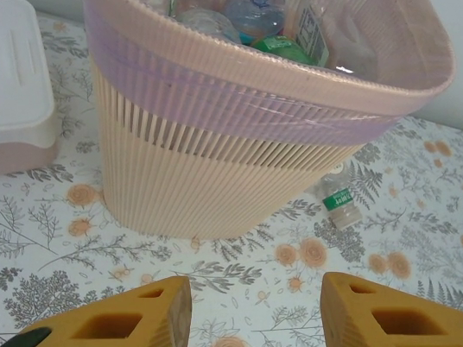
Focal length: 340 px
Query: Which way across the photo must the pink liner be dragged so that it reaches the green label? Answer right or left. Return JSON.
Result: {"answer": "right"}
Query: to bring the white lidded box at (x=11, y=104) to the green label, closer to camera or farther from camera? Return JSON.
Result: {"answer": "farther"}
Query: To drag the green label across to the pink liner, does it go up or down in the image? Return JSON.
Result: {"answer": "up"}
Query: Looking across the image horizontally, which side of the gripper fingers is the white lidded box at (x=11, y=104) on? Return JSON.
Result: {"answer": "left"}
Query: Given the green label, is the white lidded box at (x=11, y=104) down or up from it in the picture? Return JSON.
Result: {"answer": "up"}
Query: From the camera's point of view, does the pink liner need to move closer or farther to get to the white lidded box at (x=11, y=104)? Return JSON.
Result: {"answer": "farther"}
